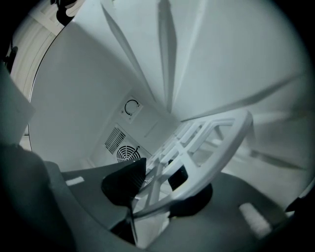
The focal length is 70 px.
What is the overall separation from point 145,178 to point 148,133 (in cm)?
12.2

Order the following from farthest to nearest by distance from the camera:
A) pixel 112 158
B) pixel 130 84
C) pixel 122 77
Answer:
pixel 112 158
pixel 130 84
pixel 122 77

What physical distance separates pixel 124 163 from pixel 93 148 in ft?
0.90

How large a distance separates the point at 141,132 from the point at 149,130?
2.2 cm

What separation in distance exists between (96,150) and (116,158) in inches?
3.88

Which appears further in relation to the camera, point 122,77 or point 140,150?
point 140,150

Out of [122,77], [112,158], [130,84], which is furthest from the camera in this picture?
[112,158]

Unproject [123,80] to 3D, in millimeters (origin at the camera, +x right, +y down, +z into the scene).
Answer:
(-88, -113, 168)

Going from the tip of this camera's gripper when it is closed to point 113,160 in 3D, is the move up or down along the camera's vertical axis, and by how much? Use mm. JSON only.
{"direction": "down", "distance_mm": 71}

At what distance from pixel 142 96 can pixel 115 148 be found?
0.18 m

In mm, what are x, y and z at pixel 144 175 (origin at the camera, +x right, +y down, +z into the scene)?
(-19, 73, 91)

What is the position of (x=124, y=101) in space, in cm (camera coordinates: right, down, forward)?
(-10.0, -6.6, 21.0)

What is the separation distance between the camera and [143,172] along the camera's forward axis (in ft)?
0.29

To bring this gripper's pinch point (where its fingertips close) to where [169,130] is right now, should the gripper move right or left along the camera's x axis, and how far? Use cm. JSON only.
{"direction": "right", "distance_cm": 3.8}

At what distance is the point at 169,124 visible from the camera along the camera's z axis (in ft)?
0.64

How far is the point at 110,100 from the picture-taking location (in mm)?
180

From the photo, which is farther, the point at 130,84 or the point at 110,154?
the point at 110,154

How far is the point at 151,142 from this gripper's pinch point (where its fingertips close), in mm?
93

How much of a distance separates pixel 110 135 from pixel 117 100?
11.4cm

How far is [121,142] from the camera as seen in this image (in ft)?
0.70

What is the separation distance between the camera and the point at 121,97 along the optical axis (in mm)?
203

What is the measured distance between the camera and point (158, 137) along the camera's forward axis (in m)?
0.20

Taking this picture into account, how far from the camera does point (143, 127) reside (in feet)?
0.67

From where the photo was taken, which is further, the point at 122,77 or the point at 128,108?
the point at 128,108

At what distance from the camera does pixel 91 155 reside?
0.23m

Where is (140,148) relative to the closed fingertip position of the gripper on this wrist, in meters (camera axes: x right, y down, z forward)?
(-0.042, 0.017, 0.094)

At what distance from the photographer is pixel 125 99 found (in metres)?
0.21
